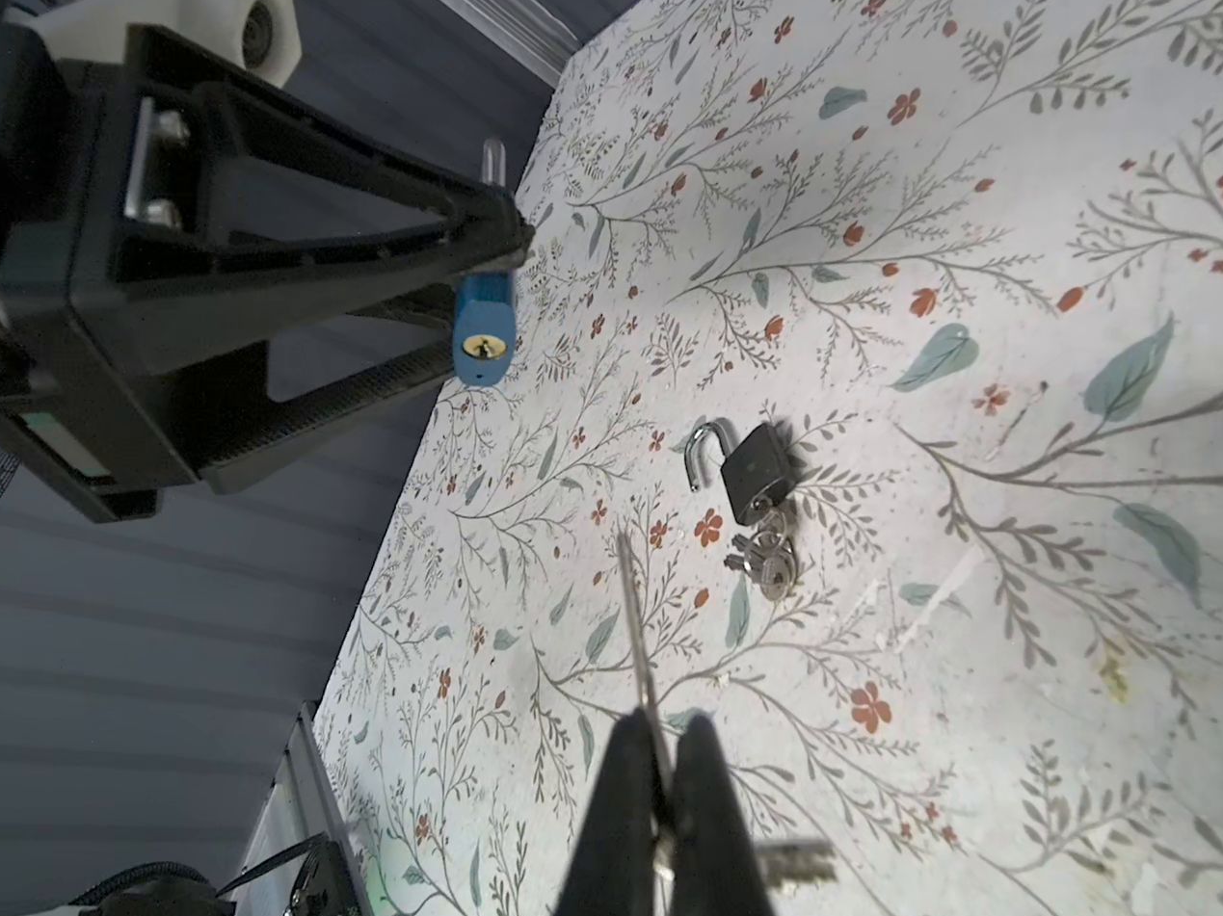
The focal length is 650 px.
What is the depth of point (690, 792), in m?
0.076
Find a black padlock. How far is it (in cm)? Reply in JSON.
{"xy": [755, 473], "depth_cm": 26.8}
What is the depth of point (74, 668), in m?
0.556
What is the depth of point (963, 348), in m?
0.229
